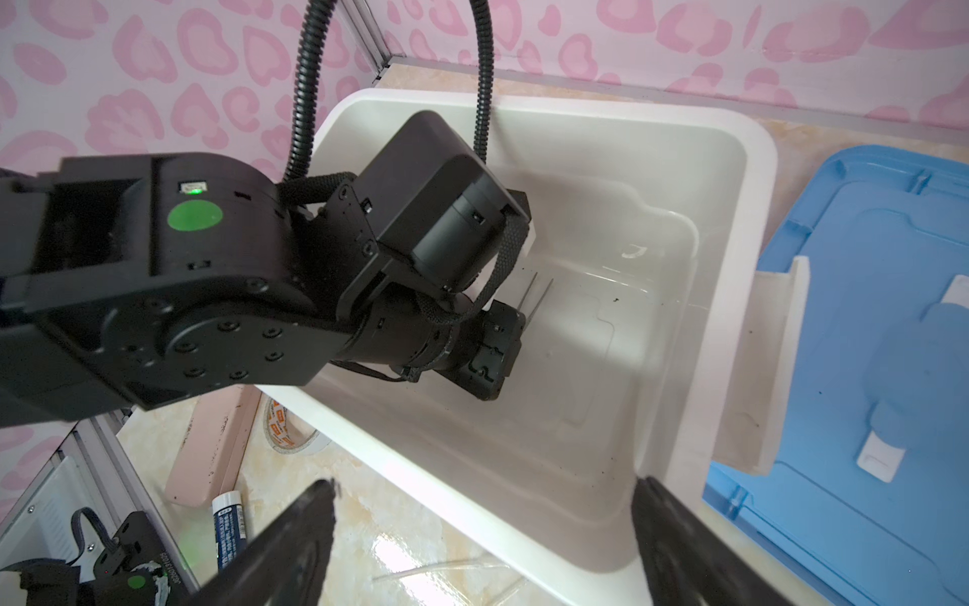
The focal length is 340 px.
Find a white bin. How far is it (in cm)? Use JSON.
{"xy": [647, 184], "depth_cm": 23.3}
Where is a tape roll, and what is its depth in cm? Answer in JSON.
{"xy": [287, 443], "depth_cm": 38.0}
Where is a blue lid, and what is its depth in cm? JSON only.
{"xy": [873, 539], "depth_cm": 22.4}
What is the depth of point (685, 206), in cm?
23.1
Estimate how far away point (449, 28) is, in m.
0.540
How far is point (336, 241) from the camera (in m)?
0.149
